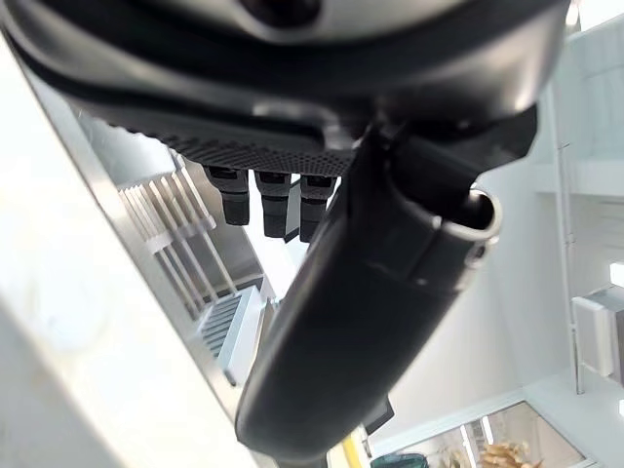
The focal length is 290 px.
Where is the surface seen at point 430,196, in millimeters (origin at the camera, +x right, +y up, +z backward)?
(22, 10, -62)

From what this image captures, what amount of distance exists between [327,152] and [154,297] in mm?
178

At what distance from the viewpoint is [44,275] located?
0.440 feet

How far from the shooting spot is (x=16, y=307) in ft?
0.403

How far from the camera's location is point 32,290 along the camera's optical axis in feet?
0.424

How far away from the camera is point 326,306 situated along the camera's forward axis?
6.8cm

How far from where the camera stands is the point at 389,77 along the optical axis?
50mm

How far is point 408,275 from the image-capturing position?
0.063 meters

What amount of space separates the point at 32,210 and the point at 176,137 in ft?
0.421

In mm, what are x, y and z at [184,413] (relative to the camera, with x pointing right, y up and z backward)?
(-90, -106, -187)

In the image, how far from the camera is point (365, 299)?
6.7 centimetres

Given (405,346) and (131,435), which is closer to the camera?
(405,346)

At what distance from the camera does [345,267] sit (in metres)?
0.064

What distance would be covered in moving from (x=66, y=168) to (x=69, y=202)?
2.1 cm

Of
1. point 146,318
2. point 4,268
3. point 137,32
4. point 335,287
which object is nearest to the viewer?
point 137,32

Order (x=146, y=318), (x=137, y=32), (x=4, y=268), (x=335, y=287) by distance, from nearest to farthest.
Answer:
(x=137, y=32) → (x=335, y=287) → (x=4, y=268) → (x=146, y=318)

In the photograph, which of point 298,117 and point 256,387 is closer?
point 298,117

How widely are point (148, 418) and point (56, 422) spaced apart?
1.77 inches

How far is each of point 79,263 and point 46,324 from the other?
0.033 metres

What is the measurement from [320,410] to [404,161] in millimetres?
67

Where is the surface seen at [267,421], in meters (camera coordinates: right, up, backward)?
(-0.017, -0.050, -0.083)

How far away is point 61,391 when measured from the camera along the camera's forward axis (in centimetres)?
12.9

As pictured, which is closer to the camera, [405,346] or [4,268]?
[405,346]
